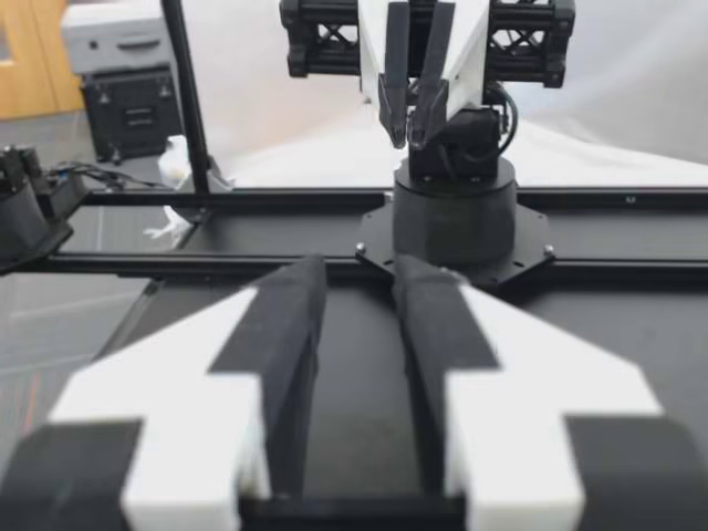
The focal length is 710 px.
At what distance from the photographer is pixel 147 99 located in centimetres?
285.5

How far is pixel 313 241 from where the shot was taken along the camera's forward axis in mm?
809

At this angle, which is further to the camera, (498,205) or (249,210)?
(249,210)

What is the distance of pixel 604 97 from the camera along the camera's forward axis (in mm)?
894

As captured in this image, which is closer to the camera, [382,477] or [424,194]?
[382,477]

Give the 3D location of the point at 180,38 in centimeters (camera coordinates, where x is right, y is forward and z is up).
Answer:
(-19.4, 80.2, 27.1)

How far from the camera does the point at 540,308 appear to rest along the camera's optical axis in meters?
0.67

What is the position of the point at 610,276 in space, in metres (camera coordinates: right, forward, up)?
(0.259, 0.705, 0.000)

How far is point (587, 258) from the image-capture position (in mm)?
714

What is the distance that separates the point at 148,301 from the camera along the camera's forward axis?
28.79 inches

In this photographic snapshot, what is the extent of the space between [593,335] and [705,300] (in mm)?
129

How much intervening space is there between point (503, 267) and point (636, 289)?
0.13 metres

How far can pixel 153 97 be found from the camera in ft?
9.38

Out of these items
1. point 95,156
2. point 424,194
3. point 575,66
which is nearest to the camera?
point 424,194

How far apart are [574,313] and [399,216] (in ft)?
0.63

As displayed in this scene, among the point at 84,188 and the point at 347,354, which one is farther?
the point at 84,188

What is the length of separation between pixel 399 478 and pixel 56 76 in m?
3.30

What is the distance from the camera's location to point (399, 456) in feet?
1.67

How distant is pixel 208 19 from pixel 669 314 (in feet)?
1.94

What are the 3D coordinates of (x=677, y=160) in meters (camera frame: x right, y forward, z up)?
(0.400, 0.861, 0.141)

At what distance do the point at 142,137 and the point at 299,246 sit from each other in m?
2.34

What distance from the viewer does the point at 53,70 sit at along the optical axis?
326.3cm

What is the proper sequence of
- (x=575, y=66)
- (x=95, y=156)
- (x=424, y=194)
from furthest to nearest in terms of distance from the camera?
1. (x=95, y=156)
2. (x=575, y=66)
3. (x=424, y=194)
